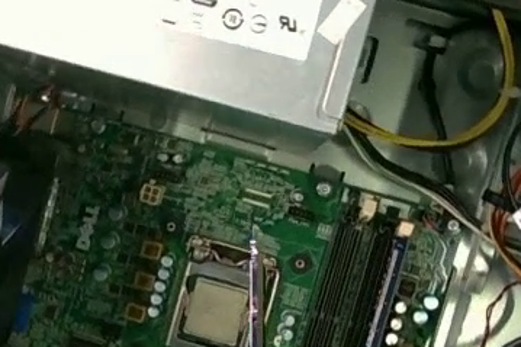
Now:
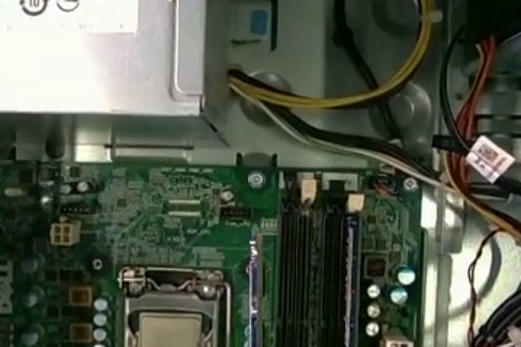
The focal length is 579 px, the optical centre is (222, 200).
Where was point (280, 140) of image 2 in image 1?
[350, 160]
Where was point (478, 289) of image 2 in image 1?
[491, 326]
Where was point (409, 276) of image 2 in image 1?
[433, 303]
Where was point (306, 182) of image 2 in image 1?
[368, 202]
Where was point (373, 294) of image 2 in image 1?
[400, 310]
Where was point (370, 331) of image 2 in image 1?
[389, 341]
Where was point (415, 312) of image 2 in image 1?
[430, 336]
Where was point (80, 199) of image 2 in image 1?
[171, 169]
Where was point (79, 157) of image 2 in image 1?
[177, 133]
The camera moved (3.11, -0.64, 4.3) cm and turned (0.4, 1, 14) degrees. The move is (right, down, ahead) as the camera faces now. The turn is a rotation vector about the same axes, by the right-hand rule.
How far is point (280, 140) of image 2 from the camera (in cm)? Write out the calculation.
Same point in image 1: (350, 160)
Lens distortion: small
Corrected for the turn = (350, 160) rotated by (-0.4, -1, -14) degrees = (327, 136)
Disparity in x = 327 - 280 = 47 px
Pixels from centre = 327 - 222 = 105 px
Depth = (focal length * move right - pixels from centre * move ahead) / disparity = (579 * 3.11 - 105 * 4.3) / 47 = (1800.69 - 451.5) / 47 = 1349.19 / 47 = 28.7 cm
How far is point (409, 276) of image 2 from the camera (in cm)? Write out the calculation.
Same point in image 1: (433, 303)
Lens distortion: small
Corrected for the turn = (433, 303) rotated by (-0.4, -1, -14) degrees = (441, 254)
Disparity in x = 441 - 409 = 32 px
Pixels from centre = 441 - 222 = 219 px
Depth = (focal length * move right - pixels from centre * move ahead) / disparity = (579 * 3.11 - 219 * 4.3) / 32 = (1800.69 - 941.7) / 32 = 858.99 / 32 = 26.8 cm
